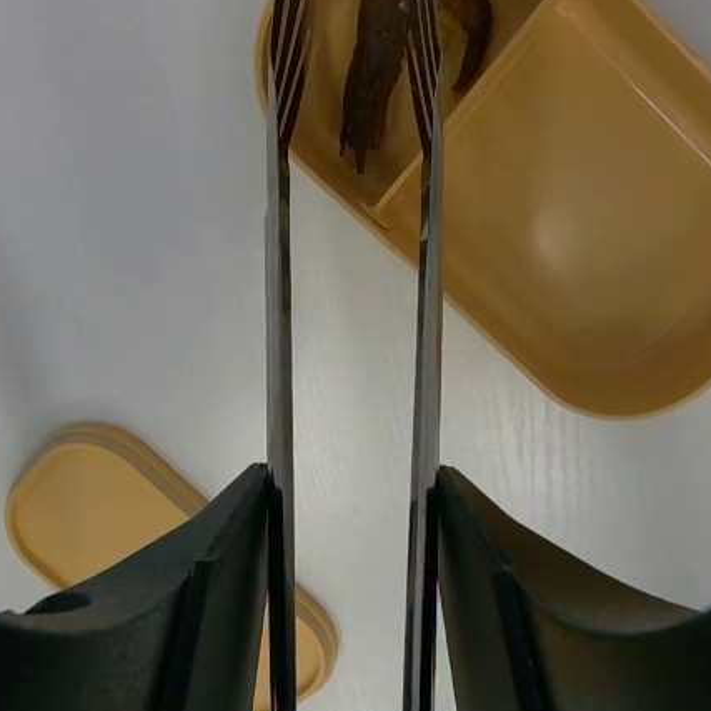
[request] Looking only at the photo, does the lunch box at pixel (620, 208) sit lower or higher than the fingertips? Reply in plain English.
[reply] The lunch box at pixel (620, 208) is higher in the photo.
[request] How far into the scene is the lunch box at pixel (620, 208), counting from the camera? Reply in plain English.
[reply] The scene depth at the lunch box at pixel (620, 208) is 0.239 m.
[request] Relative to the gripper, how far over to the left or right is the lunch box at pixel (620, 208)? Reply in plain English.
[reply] To line the gripper up with the lunch box at pixel (620, 208), it needs to move 0.098 m to the right.
